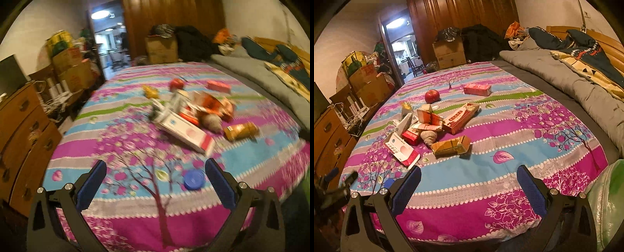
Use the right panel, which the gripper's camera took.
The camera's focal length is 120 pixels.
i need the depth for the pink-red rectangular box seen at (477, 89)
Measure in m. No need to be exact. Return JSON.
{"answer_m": 0.53}
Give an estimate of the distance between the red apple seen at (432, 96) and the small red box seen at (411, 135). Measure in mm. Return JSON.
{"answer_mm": 275}
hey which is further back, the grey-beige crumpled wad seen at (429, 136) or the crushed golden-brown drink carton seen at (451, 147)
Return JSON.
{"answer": "grey-beige crumpled wad"}
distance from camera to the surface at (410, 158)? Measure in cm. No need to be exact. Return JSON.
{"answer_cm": 29}
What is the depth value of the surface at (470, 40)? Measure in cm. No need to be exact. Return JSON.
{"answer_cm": 137}
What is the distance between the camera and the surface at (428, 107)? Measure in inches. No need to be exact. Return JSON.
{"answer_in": 18}
